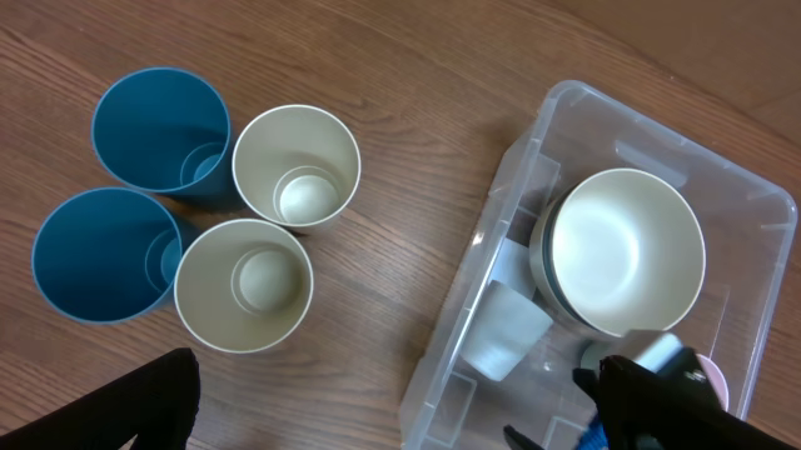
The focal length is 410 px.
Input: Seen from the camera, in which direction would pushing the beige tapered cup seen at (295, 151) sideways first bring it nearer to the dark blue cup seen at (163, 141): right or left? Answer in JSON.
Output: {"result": "left"}
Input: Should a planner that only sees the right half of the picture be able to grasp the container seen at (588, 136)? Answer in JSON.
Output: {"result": "yes"}
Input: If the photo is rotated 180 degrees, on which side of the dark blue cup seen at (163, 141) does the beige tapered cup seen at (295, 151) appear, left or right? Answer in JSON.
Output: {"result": "left"}
